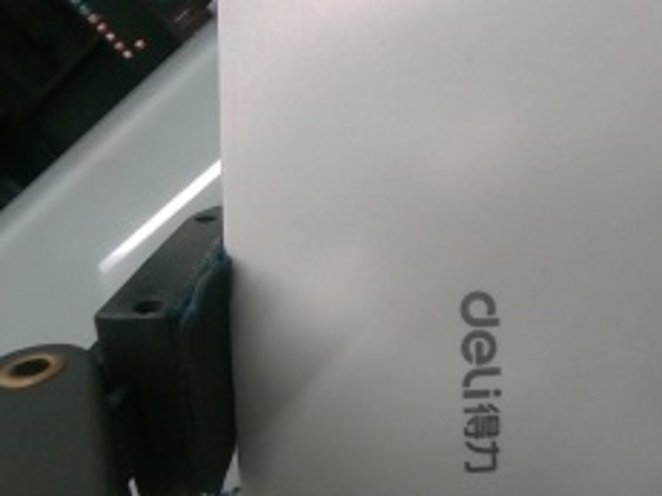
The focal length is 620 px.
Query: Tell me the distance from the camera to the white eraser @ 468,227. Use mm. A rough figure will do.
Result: 89 mm
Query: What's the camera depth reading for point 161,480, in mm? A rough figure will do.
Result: 84 mm
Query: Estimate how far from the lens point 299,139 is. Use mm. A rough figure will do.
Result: 93 mm
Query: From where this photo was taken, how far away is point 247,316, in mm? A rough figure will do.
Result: 95 mm
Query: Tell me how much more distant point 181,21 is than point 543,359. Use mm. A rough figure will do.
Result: 1121 mm
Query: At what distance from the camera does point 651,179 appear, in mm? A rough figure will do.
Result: 85 mm
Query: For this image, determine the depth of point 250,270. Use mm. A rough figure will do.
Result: 94 mm
